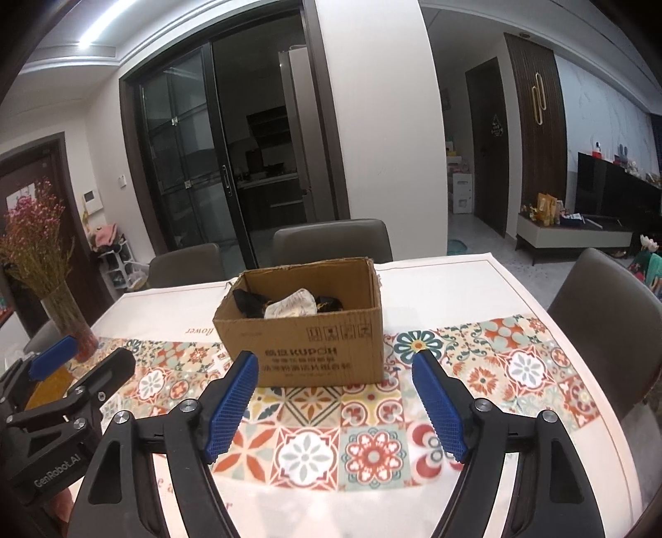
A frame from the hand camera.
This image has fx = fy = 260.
Q1. Give me the direct distance from the surface at x=535, y=317 to the surface at x=424, y=152.
A1. Somewhere around 1.14 metres.

Q2. Give me the direct distance from the surface at x=144, y=283 to the surface at x=231, y=344.
A2. Somewhere around 1.83 metres.

Q3. Give me the direct distance from the surface at x=135, y=218 to the surface at x=117, y=288.
A3. Somewhere around 0.63 metres.

Q4. What's the depth to the surface at x=144, y=283?
A4. Its depth is about 1.59 metres.

Q5. How far is the surface at x=117, y=288 from where the picture was taken?
A5. The surface at x=117, y=288 sits about 1.59 metres away.

Q6. I want to know how far the surface at x=535, y=317 is from the camera.
A6. It's roughly 0.42 metres from the lens.

